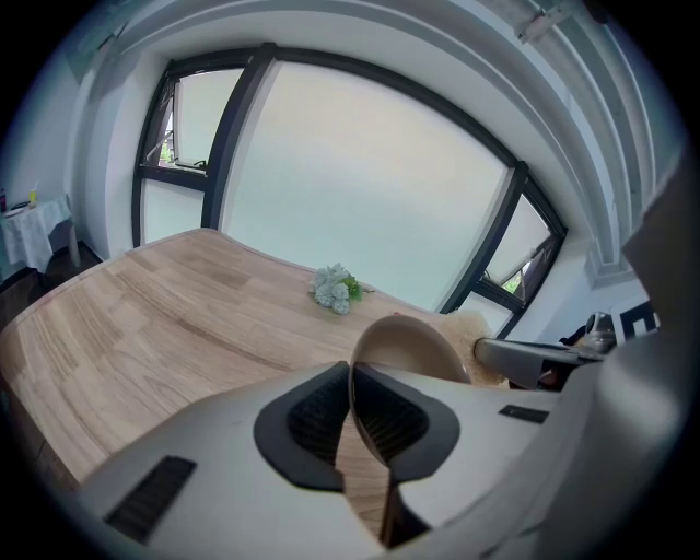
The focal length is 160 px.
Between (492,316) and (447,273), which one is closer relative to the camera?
(447,273)

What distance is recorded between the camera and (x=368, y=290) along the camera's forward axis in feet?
2.01

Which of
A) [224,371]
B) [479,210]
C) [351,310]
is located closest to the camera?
[224,371]

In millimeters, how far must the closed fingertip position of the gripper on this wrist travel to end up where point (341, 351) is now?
228

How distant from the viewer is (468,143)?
67.0 cm

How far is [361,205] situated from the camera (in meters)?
0.83

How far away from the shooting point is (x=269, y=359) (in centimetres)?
23.7

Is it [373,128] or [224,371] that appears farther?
[373,128]

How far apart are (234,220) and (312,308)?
83.2 centimetres

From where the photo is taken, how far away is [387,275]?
3.278 ft

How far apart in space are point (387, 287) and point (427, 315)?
436mm

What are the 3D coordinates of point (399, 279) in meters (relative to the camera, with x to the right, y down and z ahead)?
(0.320, 0.017, 1.013)

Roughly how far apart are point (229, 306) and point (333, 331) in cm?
22.6

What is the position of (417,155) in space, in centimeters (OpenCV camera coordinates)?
(36.0, -63.9, 71.9)

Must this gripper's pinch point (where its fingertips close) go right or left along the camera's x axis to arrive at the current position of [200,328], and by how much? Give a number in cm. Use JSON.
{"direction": "left", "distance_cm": 26.1}

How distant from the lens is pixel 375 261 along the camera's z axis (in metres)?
0.96

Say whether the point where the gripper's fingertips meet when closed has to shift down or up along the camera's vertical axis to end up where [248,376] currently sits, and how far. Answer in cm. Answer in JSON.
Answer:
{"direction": "down", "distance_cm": 9.3}

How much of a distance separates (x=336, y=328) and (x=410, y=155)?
0.90 meters

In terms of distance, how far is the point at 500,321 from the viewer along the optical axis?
1215 millimetres

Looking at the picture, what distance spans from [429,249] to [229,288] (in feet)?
3.25

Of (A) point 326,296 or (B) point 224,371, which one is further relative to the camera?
(A) point 326,296

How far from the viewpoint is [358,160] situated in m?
0.73

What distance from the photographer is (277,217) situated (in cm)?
83.5

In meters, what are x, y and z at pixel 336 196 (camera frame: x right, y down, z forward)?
(-0.066, -0.418, 0.803)

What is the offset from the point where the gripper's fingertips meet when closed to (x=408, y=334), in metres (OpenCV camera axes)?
(0.045, -0.003, 0.027)

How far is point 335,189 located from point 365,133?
333 mm

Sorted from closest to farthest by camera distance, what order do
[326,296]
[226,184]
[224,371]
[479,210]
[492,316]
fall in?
[224,371] → [326,296] → [226,184] → [479,210] → [492,316]
